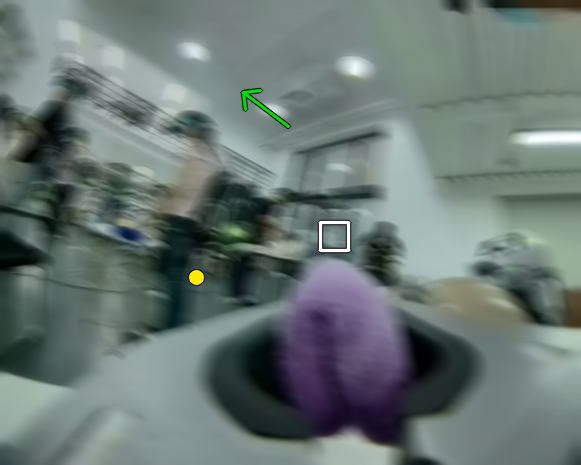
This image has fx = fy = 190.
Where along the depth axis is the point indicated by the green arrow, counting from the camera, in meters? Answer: 5.01 m.
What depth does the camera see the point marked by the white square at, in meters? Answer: 4.66 m.
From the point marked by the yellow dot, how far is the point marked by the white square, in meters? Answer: 3.18 m.
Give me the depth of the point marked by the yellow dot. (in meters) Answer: 3.25 m.
